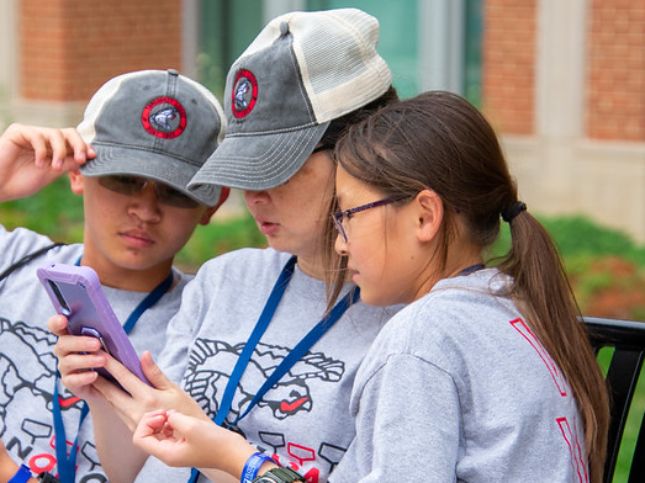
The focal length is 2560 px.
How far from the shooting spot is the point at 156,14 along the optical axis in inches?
878

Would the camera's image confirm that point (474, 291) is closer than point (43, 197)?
Yes

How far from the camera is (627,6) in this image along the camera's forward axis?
16.8 m

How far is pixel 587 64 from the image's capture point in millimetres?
17263

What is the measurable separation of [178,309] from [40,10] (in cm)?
1577

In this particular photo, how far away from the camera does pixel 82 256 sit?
20.0ft

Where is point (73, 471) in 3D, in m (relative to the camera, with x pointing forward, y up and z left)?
(5.57, -0.50, 0.54)

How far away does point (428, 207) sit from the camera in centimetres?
462

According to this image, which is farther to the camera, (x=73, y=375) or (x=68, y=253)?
(x=68, y=253)

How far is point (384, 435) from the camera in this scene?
423cm

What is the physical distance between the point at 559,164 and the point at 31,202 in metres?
4.26

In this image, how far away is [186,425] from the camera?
461 centimetres

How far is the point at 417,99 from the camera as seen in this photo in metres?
4.83

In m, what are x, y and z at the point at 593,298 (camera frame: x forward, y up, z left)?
(14.23, -0.32, -1.51)

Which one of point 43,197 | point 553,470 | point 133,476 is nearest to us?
point 553,470

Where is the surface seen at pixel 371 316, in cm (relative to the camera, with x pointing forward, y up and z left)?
(513, -15, -10)

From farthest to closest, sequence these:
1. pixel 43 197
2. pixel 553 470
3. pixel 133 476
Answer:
1. pixel 43 197
2. pixel 133 476
3. pixel 553 470

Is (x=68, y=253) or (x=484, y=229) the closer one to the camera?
(x=484, y=229)

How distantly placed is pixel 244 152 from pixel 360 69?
29cm

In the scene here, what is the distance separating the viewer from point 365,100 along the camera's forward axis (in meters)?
5.07

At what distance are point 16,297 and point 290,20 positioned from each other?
1126 millimetres

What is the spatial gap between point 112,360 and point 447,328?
2.76 ft

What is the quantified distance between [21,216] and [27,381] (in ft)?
42.1
